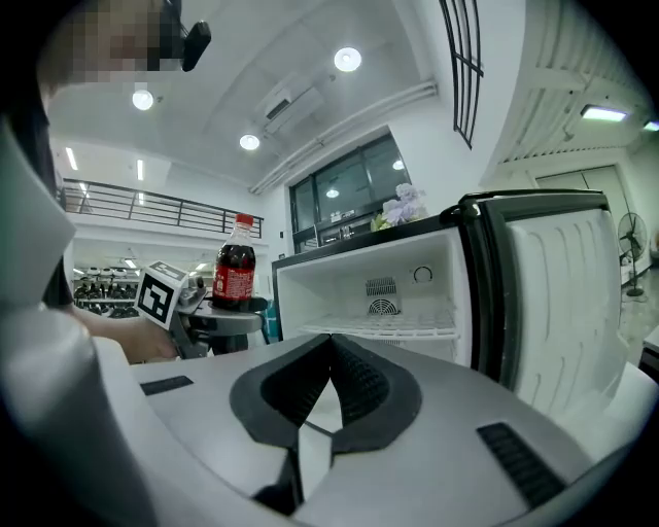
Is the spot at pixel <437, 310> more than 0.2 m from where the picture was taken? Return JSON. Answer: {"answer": true}
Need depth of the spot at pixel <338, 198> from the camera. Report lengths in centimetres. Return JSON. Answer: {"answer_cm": 381.6}
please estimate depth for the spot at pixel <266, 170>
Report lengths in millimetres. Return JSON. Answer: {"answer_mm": 4302}
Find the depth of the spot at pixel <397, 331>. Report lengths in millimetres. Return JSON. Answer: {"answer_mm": 259}
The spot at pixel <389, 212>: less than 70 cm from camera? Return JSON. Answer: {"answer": true}
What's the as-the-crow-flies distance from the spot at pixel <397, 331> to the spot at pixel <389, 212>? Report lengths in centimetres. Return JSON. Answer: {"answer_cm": 23.6}
